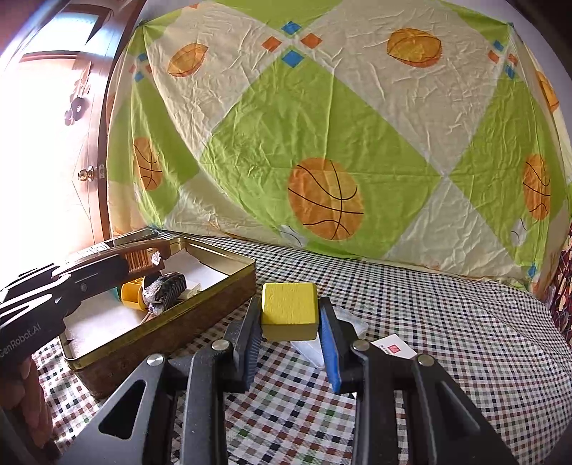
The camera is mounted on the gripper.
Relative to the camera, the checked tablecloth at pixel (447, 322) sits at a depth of 253 mm.
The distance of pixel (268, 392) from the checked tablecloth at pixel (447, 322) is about 272 mm.
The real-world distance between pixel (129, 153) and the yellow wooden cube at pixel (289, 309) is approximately 732 mm.
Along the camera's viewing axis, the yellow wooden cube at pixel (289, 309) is 106 mm out.
